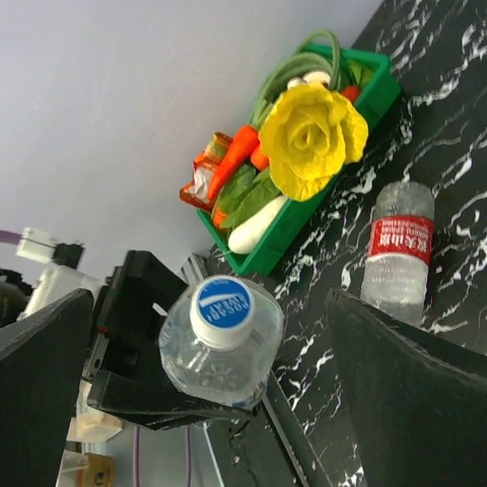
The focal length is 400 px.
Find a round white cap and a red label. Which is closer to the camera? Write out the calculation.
Round white cap: pixel (222, 308), depth ≈ 18.5 cm
Red label: pixel (407, 235), depth ≈ 42.1 cm
Comparison: 18.5 < 42.1
Answer: round white cap
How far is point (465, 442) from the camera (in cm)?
6.7
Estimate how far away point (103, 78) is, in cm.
65.7
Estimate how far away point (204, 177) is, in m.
0.727
